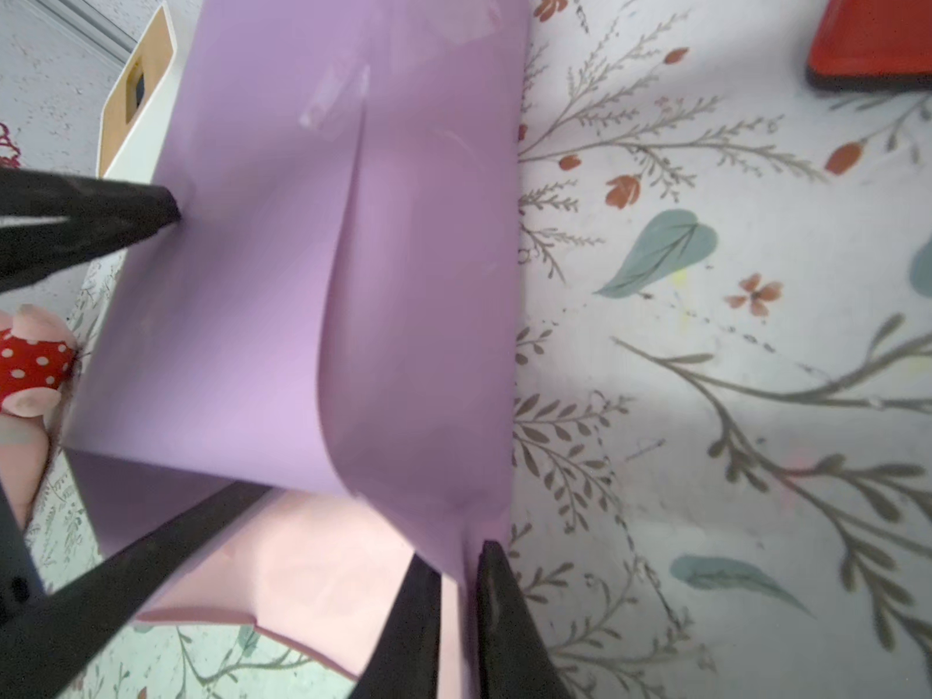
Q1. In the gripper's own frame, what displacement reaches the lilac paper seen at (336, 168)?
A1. left by 2.6 centimetres / up by 8.2 centimetres / forward by 2.3 centimetres

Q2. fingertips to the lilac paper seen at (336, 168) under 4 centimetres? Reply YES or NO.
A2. NO

